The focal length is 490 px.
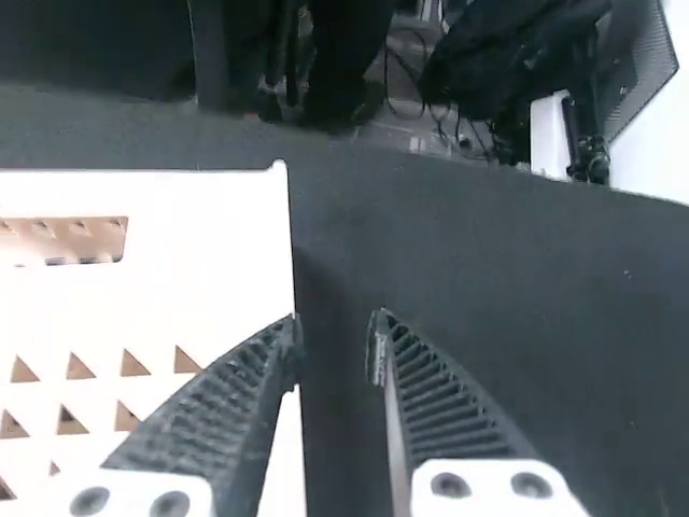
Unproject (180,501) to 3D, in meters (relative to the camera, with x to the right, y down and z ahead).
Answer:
(-0.024, 0.038, 0.075)

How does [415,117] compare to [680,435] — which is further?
[415,117]

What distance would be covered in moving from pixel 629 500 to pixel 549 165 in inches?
26.75

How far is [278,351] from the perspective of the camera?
0.372 feet

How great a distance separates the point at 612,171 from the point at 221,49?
59.5 centimetres

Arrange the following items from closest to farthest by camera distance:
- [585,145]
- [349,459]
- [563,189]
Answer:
1. [349,459]
2. [563,189]
3. [585,145]

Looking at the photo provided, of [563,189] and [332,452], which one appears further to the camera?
[563,189]

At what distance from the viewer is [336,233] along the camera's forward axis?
0.247 m

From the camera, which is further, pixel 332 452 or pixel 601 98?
pixel 601 98

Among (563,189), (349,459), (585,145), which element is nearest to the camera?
(349,459)

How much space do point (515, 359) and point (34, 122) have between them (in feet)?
0.920

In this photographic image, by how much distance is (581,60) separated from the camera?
0.741 meters

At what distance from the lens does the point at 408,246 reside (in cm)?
24.5

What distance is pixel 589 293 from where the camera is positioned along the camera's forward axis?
0.238 meters

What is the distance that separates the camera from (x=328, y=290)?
234 millimetres

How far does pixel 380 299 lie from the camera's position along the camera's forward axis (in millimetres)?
233

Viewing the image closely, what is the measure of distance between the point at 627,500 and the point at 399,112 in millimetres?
824

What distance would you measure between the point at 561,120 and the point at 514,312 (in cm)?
66.0

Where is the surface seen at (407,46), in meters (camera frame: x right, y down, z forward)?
(0.142, -0.421, 1.003)

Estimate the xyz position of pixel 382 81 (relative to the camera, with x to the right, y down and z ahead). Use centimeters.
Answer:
(8.8, -33.8, 96.5)

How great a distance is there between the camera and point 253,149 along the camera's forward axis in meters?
0.270

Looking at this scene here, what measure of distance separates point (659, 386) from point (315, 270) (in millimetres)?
165

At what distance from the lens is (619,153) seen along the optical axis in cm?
73.9
